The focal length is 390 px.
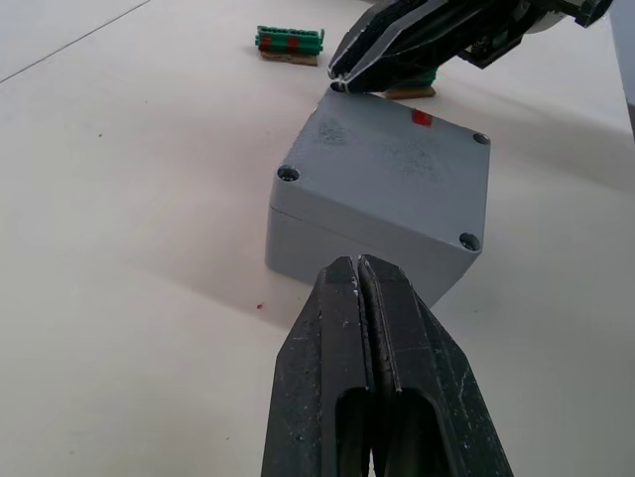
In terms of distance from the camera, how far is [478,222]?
0.418 ft

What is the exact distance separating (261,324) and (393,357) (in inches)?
3.56

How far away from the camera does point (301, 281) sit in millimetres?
157

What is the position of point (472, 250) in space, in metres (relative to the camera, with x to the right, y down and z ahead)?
(0.049, 0.004, 0.122)

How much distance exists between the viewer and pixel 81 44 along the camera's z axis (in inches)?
8.99

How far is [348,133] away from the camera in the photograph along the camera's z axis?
0.463 ft

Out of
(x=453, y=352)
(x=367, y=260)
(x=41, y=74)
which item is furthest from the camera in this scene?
(x=41, y=74)

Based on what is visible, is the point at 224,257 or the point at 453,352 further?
the point at 224,257

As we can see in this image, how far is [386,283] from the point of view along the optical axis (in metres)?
0.075

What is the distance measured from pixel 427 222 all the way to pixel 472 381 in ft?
0.226

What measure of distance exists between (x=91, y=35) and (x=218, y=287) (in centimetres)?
19.3

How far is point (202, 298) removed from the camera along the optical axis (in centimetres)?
14.5

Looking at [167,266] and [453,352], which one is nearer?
[453,352]

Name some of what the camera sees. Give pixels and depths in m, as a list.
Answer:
- lid [396, 159]: 0.138 m

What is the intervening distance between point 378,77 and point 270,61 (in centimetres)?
13.2

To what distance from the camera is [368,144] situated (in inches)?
5.51

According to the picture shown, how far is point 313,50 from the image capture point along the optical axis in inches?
10.27

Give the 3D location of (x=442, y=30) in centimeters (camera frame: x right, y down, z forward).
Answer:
(4.6, -7.6, 14.3)
